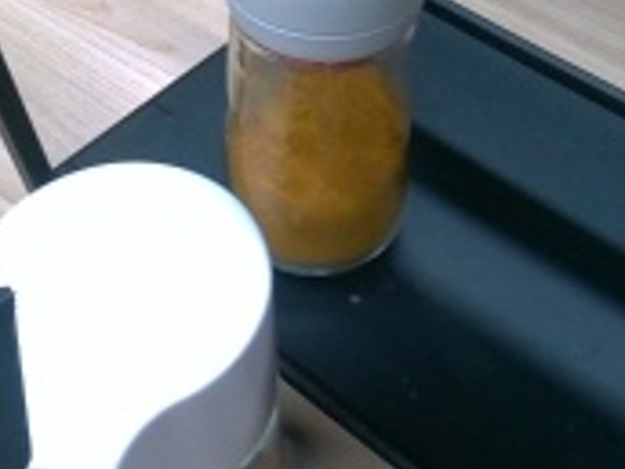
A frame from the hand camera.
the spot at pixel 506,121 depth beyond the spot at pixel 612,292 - 5 cm
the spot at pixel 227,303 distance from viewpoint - 15 cm
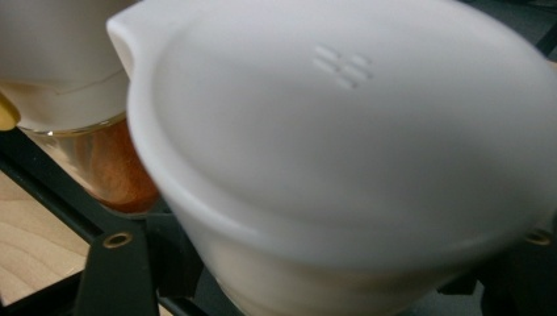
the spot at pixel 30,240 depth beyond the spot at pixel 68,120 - 8 cm
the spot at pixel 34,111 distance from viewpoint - 8 cm
